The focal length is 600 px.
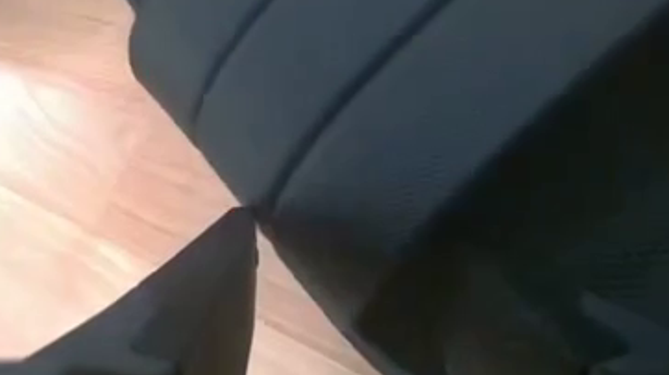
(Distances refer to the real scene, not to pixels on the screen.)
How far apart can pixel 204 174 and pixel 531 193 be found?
0.316 feet

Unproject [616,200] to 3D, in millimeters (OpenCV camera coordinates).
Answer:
(45, 2, 101)

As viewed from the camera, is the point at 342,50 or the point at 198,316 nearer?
the point at 198,316

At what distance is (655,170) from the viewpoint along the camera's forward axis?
10.1 cm

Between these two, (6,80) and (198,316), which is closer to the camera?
(198,316)

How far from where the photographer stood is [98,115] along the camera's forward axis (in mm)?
194

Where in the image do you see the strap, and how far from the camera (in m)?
(422, 2), 0.094 m

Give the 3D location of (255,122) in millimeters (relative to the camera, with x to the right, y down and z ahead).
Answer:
(-14, -11, 102)

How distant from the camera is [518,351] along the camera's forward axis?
3.01 inches

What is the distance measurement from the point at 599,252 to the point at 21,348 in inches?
6.39

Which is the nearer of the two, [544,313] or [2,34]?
[544,313]

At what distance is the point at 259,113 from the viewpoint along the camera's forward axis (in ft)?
0.335

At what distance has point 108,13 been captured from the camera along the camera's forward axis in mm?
207

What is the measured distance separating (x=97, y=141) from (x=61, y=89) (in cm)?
3.1

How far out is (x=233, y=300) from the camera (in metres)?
0.074

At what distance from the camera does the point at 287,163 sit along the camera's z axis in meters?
0.099

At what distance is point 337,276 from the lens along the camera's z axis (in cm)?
9.8

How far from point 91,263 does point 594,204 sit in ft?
0.454
